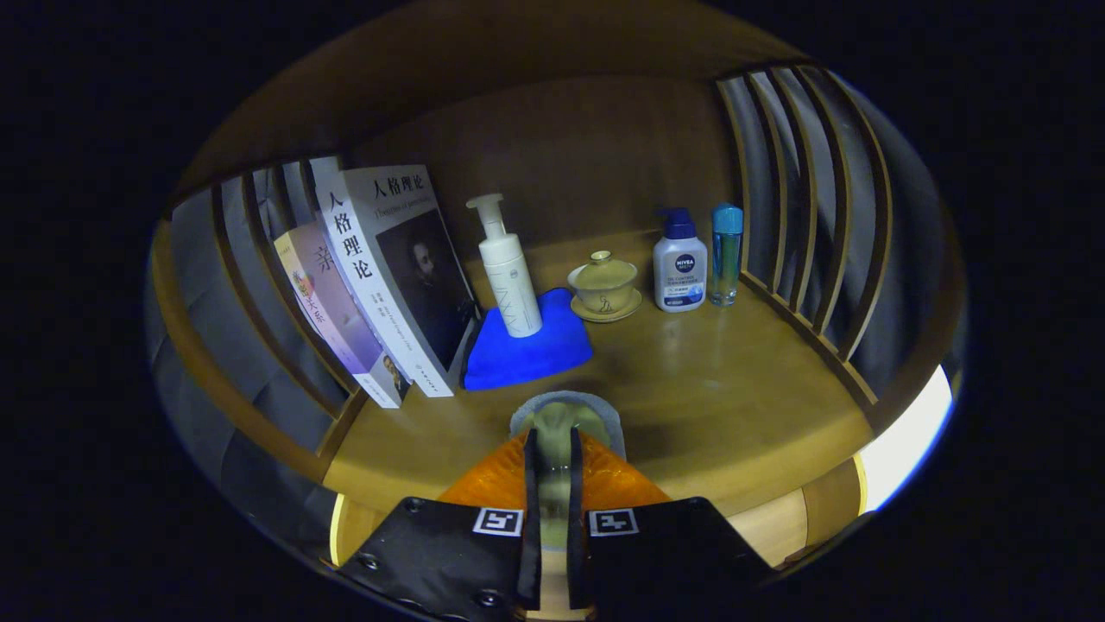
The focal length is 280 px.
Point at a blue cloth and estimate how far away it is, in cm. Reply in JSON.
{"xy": [508, 361], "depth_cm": 26.8}
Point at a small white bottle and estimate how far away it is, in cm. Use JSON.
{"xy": [680, 249], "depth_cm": 26.5}
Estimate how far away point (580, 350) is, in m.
0.265
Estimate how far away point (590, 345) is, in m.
0.298
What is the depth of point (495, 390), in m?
0.262
